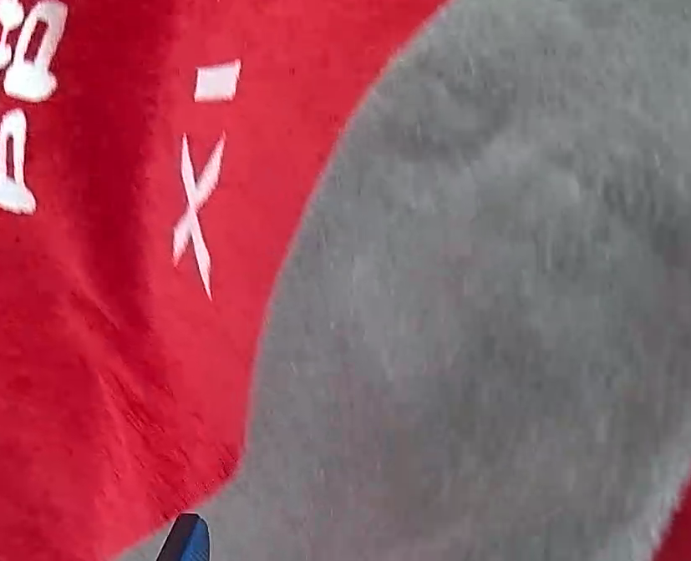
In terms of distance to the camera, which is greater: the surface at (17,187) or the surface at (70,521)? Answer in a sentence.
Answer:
Of the surface at (17,187) and the surface at (70,521), the one farther from the camera is the surface at (70,521).
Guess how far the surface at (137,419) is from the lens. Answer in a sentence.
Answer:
The surface at (137,419) sits 25.5 centimeters from the camera.
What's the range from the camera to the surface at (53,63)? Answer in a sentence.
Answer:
The surface at (53,63) sits 23.8 centimeters from the camera.
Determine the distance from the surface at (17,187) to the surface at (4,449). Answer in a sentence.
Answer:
The distance of the surface at (17,187) from the surface at (4,449) is about 17.4 centimeters.
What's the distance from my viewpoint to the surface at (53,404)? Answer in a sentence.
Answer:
The z-distance from the camera to the surface at (53,404) is 27.8 centimeters.
